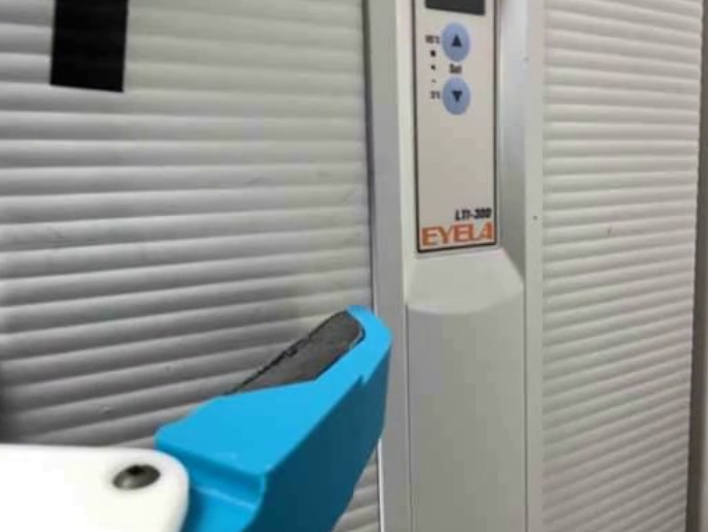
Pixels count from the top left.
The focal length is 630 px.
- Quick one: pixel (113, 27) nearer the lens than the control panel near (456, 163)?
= Yes.
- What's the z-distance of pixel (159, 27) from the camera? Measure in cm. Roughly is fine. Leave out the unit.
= 14
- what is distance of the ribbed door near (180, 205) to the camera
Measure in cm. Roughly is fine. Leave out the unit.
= 15
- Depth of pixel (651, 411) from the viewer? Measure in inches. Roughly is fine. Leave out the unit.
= 9
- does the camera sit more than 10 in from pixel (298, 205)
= No.
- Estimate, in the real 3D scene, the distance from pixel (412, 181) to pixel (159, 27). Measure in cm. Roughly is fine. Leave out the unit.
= 8
